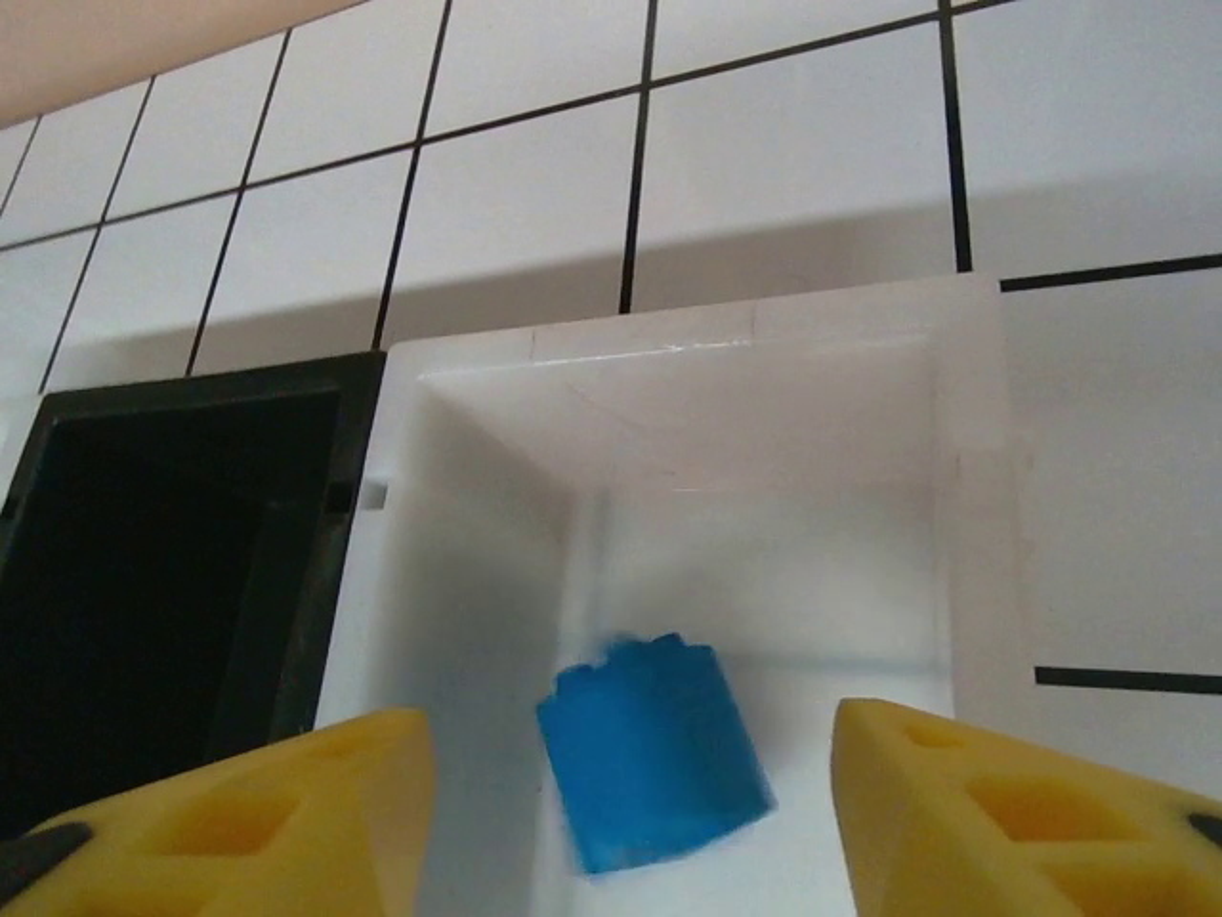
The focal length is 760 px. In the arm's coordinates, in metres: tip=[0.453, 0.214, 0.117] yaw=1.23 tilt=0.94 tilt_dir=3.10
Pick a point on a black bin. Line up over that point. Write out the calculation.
Black bin: pixel (172, 554)
Spot straight below the gripper: (761, 768)
Gap right in the picture ≈ -0.175 m
Gap up in the picture ≈ 0.065 m
Picture right, in the arm's axes = (cos(yaw), sin(yaw)) = (cos(1.23), sin(1.23)) = (0.334, 0.942)
Picture up, in the arm's axes = (-sin(yaw), cos(yaw)) = (-0.942, 0.334)
Move = gap right × picture right + gap up × picture up = -0.175 × (0.334, 0.942) + 0.065 × (-0.942, 0.334) = (-0.120, -0.143) m
New position = tip + move = (0.453, 0.214) + (-0.120, -0.143) = (0.333, 0.071) m
Distance to move = √((-0.120)² + (-0.143)²) = 0.187 m
Lined up to begin with (within 0.02 m)? 0.187 ≥ 0.02, so no
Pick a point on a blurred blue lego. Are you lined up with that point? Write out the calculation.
Blurred blue lego: pixel (655, 755)
Spot straight below the gripper: (761, 768)
Gap right in the picture ≈ -0.018 m
Gap up in the picture ≈ 0.003 m
Picture right, in the arm's axes = (cos(yaw), sin(yaw)) = (cos(1.23), sin(1.23)) = (0.334, 0.942)
Picture up, in the arm's axes = (-sin(yaw), cos(yaw)) = (-0.942, 0.334)
Move = gap right × picture right + gap up × picture up = -0.018 × (0.334, 0.942) + 0.003 × (-0.942, 0.334) = (-0.009, -0.016) m
New position = tip + move = (0.453, 0.214) + (-0.009, -0.016) = (0.444, 0.198) m
Distance to move = √((-0.009)² + (-0.016)²) = 0.018 m
Lined up (within 0.02 m)? 0.018 < 0.02, so yes
